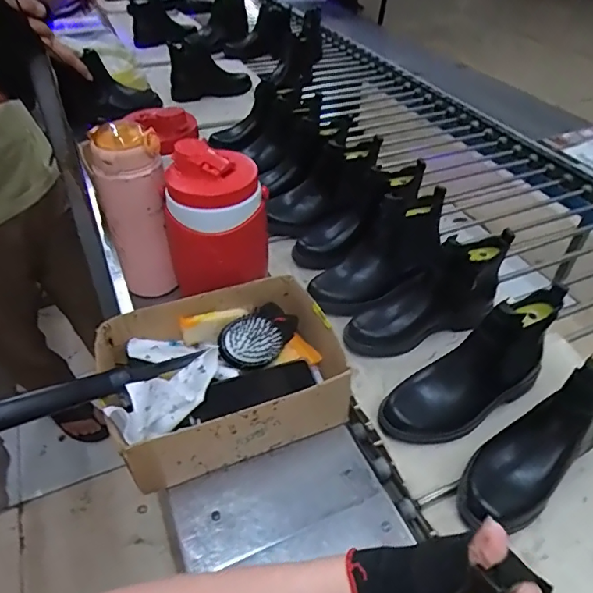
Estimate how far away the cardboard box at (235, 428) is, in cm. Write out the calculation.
Edge pixels: (107, 425), (339, 341)
Actual size ≈ 31.7 cm
Size in the image = √((339 - 107)² + (425 - 341)²) = 247 px
Focal length ≈ 500 px
Distance = focal length × actual size / size in the image = 500 × 31.7 / 247 = 64.2 cm
